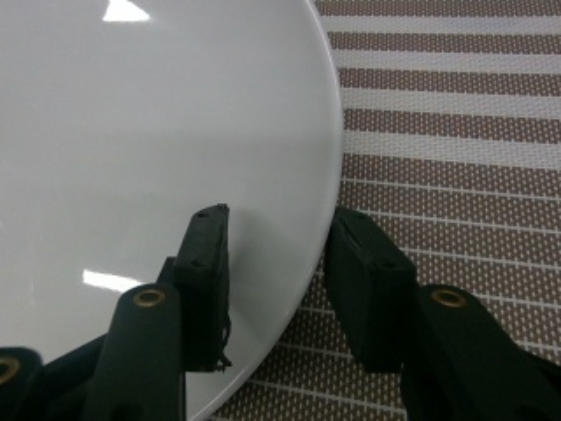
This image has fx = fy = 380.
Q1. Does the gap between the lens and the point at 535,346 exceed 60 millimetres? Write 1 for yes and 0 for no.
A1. 1

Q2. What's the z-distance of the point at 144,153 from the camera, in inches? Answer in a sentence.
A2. The z-distance from the camera to the point at 144,153 is 4.9 inches.

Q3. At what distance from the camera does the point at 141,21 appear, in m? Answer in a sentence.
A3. The range from the camera to the point at 141,21 is 0.136 metres.

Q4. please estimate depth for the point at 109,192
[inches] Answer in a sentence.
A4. From where the picture was taken, the point at 109,192 is about 4.8 inches away.

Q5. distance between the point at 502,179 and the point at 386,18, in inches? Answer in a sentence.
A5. The straight-line distance between the point at 502,179 and the point at 386,18 is 3.7 inches.

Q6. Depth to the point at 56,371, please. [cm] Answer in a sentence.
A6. The distance from the camera to the point at 56,371 is 5.7 centimetres.

